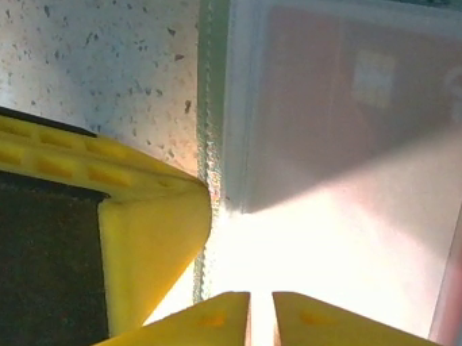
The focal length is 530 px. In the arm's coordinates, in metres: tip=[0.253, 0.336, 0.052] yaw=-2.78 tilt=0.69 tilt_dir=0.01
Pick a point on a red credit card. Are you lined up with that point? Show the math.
Red credit card: pixel (360, 116)
Spot straight below the gripper: (361, 239)
Error right in the image ≈ -0.002 m
Error up in the image ≈ 0.029 m
Image right, in the arm's axes = (cos(yaw), sin(yaw)) = (cos(-2.78), sin(-2.78)) = (-0.935, -0.354)
Image up, in the arm's axes = (-sin(yaw), cos(yaw)) = (0.354, -0.935)
Move = error right · image right + error up · image up = -0.002 · (-0.935, -0.354) + 0.029 · (0.354, -0.935) = (0.012, -0.026) m
Target = tip + move = (0.253, 0.336) + (0.012, -0.026) = (0.265, 0.310) m
Length of the move = √(0.012² + (-0.026)²) = 0.029 m
Lined up (within 0.02 m)? 0.029 ≥ 0.02, so no
